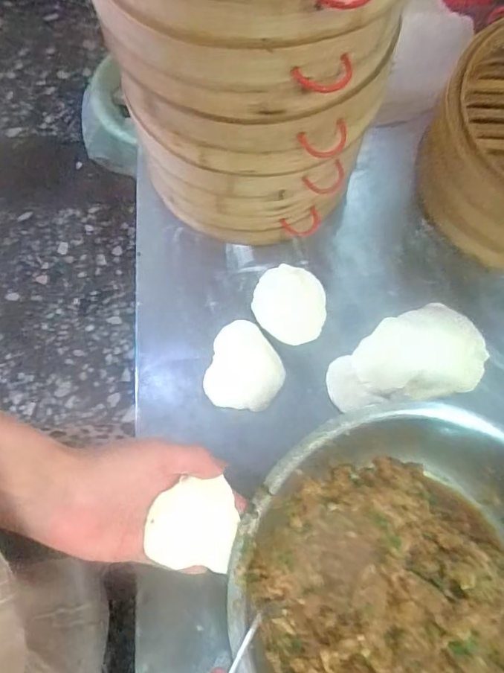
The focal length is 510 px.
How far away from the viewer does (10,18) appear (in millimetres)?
1742

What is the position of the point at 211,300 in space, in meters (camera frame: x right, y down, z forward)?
(-0.040, -0.036, 0.509)

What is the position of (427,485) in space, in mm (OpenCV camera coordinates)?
(152, 129, 441)

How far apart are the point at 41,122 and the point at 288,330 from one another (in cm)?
142.3

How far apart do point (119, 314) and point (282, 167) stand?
41.10 inches

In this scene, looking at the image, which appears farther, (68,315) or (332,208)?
(68,315)

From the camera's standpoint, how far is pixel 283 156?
388 millimetres

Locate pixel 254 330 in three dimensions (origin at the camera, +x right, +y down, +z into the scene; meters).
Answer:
(0.003, -0.006, 0.498)

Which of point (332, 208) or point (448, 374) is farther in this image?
point (332, 208)

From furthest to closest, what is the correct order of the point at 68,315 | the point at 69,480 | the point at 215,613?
the point at 68,315
the point at 215,613
the point at 69,480

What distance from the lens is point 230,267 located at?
1.703 feet

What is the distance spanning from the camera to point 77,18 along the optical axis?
166.8cm

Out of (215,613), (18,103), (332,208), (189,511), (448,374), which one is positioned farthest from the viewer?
(18,103)

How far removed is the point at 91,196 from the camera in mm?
1475

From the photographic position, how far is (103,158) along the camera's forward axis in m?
1.270

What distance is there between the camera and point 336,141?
390 millimetres

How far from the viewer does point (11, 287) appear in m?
1.407

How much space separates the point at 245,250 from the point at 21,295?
1.078m

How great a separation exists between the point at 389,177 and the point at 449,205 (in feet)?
0.284

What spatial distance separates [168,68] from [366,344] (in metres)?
0.294

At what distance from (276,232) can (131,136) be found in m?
0.804

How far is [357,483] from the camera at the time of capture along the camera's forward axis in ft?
1.446
